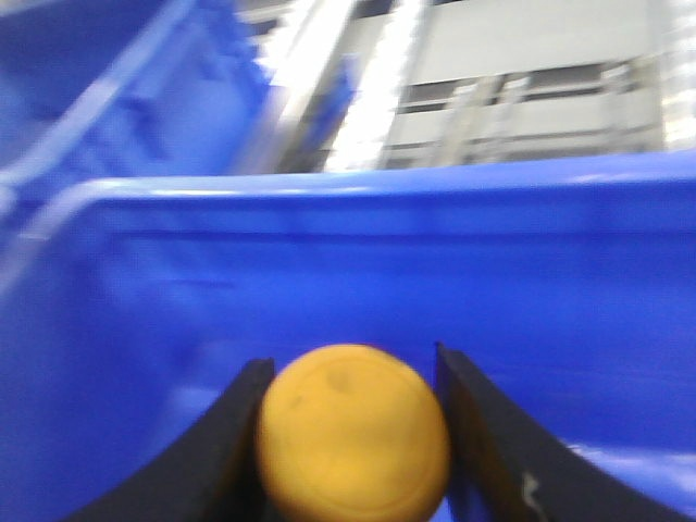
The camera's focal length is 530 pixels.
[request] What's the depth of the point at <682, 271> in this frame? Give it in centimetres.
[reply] 22.8 centimetres.
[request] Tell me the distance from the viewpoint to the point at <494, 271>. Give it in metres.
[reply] 0.260 metres.
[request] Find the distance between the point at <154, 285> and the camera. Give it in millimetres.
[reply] 355 millimetres.
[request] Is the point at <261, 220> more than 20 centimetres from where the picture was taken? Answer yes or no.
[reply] Yes.
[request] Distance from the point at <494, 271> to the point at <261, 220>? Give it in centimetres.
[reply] 12.0 centimetres.
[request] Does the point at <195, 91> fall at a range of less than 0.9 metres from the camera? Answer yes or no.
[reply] Yes.
